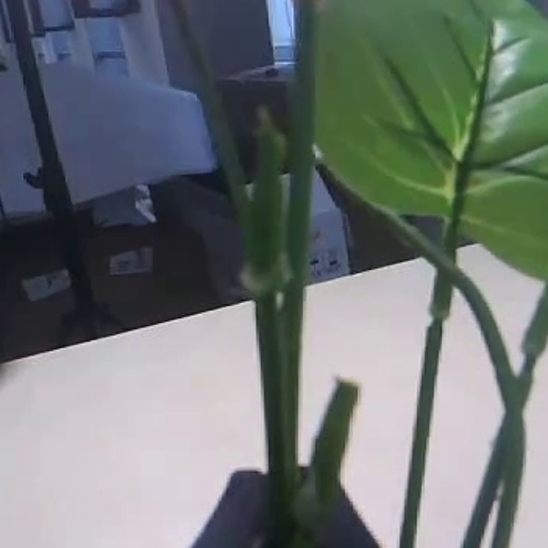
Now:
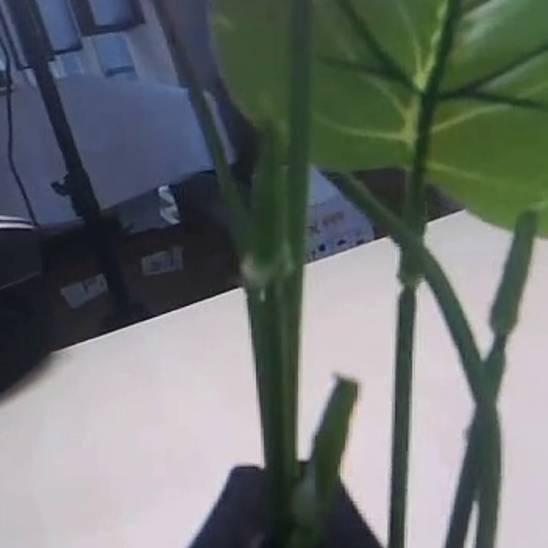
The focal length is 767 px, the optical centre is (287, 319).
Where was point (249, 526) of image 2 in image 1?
on the gripper
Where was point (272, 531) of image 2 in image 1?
on the gripper
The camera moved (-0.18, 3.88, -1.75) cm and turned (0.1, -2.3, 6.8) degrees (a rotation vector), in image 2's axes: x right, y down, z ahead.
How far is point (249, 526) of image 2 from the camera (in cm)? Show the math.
In image 1: it moves with the camera, so can't triangulate
Depth by eye ≈ 9.5 cm
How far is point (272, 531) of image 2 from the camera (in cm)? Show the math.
In image 1: it moves with the camera, so can't triangulate
Depth by eye ≈ 9.5 cm
